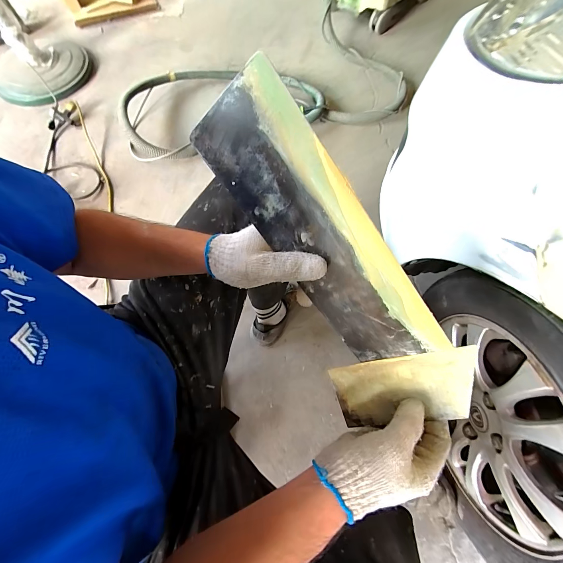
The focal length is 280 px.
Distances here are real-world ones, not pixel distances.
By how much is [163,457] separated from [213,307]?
0.668ft

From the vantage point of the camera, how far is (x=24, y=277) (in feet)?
0.72

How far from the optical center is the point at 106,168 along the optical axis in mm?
1088

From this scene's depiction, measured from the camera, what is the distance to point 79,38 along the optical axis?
53.20 inches

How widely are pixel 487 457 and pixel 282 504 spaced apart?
1.560ft

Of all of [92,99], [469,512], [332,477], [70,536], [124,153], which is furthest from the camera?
[92,99]

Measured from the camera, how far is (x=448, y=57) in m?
0.51

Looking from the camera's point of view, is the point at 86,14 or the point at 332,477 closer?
the point at 332,477

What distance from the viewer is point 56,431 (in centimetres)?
19.1

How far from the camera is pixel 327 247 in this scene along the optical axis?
24.5cm

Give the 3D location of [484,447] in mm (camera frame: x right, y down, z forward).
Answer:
(380, 312, 525)

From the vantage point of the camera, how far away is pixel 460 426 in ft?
1.90

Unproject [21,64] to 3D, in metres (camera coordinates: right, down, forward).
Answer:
(-1.045, -0.872, 1.127)

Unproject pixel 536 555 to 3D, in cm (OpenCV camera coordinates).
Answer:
(39.0, 41.9, 42.9)

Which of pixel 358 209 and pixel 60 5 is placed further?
pixel 60 5

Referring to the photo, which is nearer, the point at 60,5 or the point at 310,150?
the point at 310,150

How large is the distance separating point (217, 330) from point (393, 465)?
30.0cm

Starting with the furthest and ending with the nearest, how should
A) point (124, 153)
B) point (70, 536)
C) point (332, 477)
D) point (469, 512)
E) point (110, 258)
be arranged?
point (124, 153) → point (469, 512) → point (110, 258) → point (332, 477) → point (70, 536)

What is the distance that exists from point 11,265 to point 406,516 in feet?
2.29

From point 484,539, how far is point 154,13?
2.25 m

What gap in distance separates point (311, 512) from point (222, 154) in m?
0.32

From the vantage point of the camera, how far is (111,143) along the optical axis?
1108 millimetres

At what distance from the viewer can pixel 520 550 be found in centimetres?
45.4
